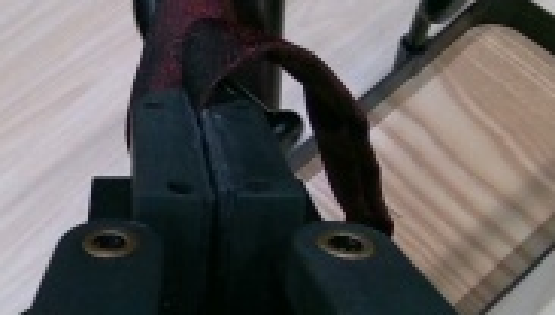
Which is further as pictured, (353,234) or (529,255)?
(529,255)

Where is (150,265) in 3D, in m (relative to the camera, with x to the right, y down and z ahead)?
(-0.014, 0.012, 0.071)

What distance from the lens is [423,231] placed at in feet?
0.991

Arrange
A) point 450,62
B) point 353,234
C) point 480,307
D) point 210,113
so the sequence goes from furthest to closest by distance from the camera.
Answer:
point 450,62 > point 480,307 > point 210,113 > point 353,234

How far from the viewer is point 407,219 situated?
0.305 metres

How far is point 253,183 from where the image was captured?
0.088 meters

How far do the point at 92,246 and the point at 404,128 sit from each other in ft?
0.867

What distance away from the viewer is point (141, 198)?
8.3 cm

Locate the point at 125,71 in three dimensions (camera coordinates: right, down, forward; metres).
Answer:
(-0.084, -0.048, 0.358)

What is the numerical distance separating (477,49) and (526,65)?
22 millimetres

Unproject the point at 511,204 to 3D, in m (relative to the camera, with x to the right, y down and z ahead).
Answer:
(0.098, 0.020, 0.308)

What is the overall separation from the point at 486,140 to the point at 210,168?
25.0cm

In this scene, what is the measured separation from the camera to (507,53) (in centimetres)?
34.4

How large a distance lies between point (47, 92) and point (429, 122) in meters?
0.200

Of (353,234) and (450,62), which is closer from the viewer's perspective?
(353,234)

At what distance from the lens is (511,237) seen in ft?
0.986

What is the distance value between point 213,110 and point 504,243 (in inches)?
8.59

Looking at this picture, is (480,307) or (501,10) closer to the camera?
(480,307)

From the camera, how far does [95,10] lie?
380 mm

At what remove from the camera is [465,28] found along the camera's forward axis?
34.5 centimetres

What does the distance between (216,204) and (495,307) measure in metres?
0.237

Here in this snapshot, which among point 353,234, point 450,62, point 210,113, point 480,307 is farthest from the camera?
point 450,62

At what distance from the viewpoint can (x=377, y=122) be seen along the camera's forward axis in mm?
327
